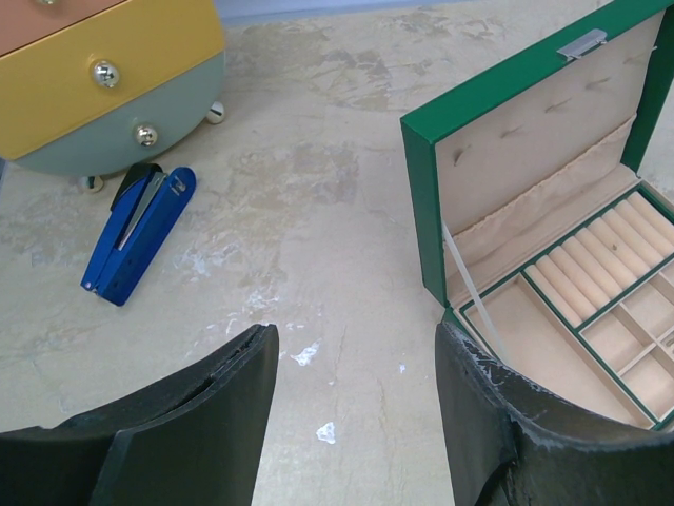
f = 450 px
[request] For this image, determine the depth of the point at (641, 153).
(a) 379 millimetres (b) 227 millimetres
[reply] a
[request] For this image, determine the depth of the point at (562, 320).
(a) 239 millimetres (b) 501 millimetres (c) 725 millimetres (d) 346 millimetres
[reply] d
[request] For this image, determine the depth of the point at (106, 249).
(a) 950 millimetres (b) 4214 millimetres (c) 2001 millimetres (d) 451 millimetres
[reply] d
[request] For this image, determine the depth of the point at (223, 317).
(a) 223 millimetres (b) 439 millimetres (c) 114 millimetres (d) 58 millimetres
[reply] b
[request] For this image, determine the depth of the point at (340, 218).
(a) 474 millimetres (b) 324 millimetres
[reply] a
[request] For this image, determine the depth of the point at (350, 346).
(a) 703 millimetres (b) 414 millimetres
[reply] b
